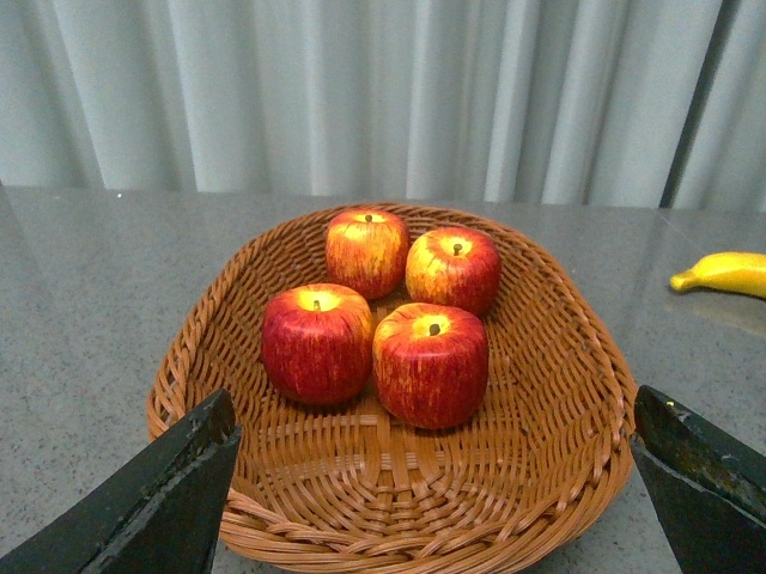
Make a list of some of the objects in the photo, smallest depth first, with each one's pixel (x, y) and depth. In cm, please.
- brown wicker basket: [350, 488]; 24.3 cm
- red apple: [431, 360]; 24.6 cm
- red apple: [316, 340]; 25.3 cm
- red apple: [461, 267]; 32.8 cm
- red apple: [366, 250]; 35.5 cm
- yellow banana: [745, 273]; 43.1 cm

